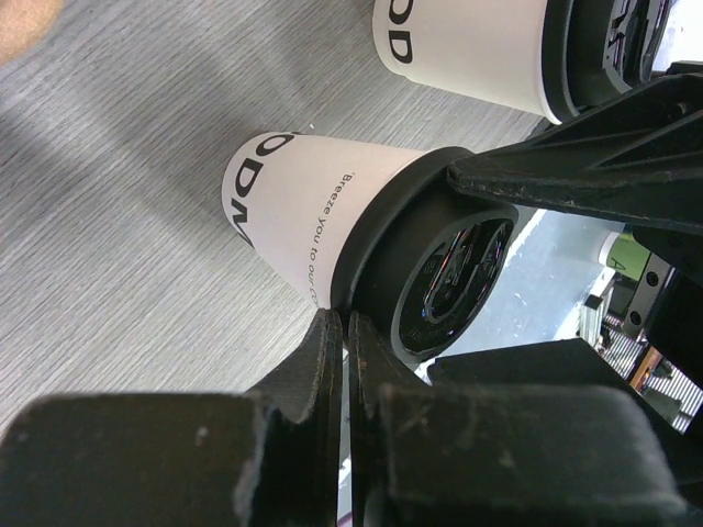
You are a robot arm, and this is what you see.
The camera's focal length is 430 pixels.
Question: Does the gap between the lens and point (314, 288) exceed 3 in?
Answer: yes

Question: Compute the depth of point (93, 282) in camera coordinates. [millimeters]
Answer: It's about 192 mm away.

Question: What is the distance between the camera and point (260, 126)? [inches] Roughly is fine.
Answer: Approximately 9 in.

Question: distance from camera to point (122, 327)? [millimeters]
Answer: That's 209 mm.

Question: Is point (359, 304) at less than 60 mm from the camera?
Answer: no

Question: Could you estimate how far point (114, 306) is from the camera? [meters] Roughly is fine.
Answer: Its depth is about 0.20 m.

